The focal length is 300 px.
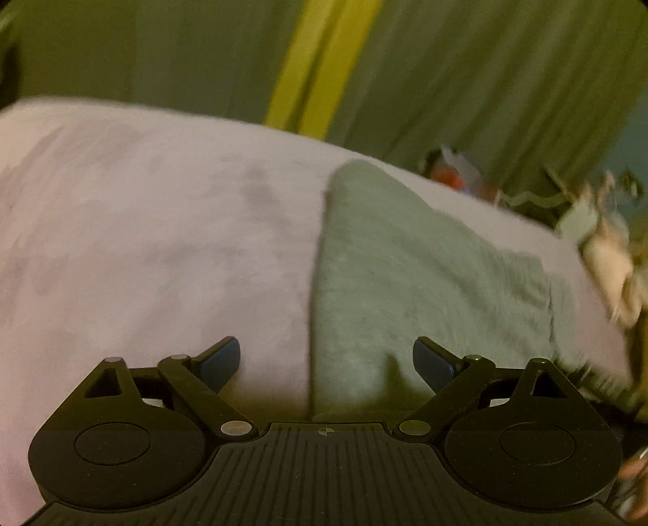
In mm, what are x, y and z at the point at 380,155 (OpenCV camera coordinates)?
(212, -423, 1096)

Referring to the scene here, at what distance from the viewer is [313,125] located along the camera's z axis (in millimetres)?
971

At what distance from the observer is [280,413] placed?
16.8 centimetres

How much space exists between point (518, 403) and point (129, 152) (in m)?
0.37

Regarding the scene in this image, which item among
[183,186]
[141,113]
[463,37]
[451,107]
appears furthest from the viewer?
[451,107]

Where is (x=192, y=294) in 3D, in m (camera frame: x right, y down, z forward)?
(-0.093, 0.020, 0.198)

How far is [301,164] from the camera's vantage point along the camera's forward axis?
345mm

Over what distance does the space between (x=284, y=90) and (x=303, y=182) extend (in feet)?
2.40

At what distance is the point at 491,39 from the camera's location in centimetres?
72.9

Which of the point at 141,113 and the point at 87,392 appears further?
the point at 141,113

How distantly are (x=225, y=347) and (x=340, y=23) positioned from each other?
0.97 meters

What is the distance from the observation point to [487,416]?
5.8 cm

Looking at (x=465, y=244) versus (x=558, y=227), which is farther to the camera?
(x=558, y=227)

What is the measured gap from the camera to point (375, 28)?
714 millimetres

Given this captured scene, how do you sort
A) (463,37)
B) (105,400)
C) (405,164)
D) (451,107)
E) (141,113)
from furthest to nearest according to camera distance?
(405,164)
(451,107)
(463,37)
(141,113)
(105,400)

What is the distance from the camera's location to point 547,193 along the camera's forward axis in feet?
3.59

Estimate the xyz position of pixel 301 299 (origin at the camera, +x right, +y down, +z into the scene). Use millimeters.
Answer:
(-18, 25, 226)

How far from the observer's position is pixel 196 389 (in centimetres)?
7.5

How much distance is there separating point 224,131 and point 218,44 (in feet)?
2.17

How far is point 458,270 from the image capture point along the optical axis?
0.810ft

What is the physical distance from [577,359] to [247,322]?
411 mm

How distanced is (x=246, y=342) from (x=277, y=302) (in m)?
0.04

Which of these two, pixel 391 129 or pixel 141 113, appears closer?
pixel 141 113
